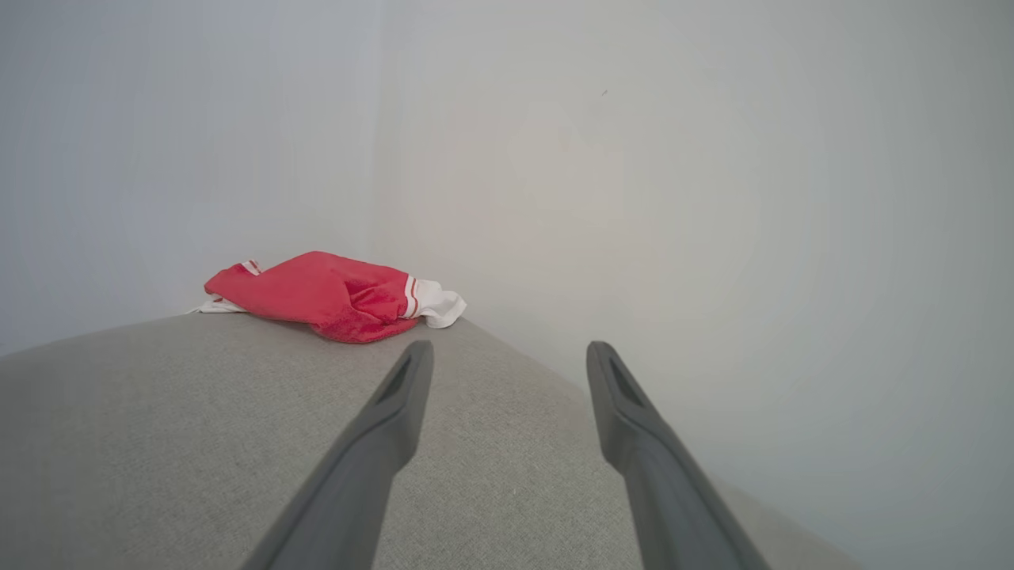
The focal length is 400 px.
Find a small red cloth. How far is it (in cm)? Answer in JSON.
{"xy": [329, 291], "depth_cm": 41.3}
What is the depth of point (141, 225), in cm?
71.1
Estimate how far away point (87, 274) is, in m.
0.679
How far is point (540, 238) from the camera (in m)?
0.661
